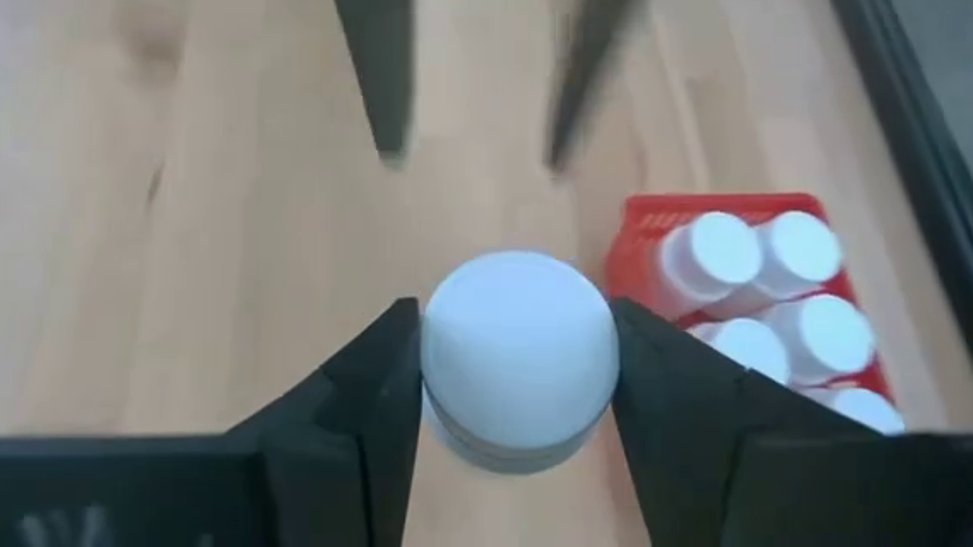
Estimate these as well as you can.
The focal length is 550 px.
> Tapping the white cap @ (520, 366) on its left side as the camera sees it: will that move the white cap @ (520, 366) away from the bottle @ (710, 250)?
No.
> Which direction, as seen by the camera, would carry the bottle @ (710, 250) away from the white cap @ (520, 366) rather than toward it: left or right?
Right.
> To move the red perforated plastic basket @ (657, 212) off the picture by the shortest route, should it be slid left or right?
Right.
